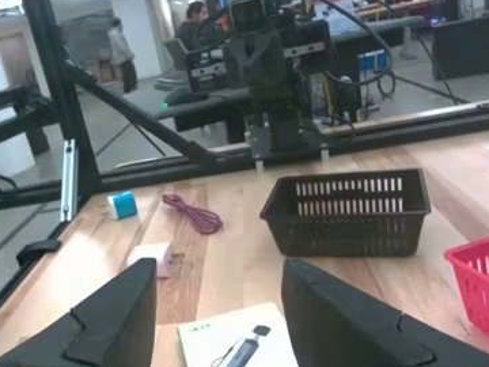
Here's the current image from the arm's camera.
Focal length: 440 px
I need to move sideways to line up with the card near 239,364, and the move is 3.3 centimeters to the right.
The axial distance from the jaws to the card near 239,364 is 16.1 centimeters.
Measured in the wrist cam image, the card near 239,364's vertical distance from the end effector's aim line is 17.0 centimeters down.
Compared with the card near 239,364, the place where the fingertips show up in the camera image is higher.
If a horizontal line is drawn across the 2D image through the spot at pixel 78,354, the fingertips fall above it.
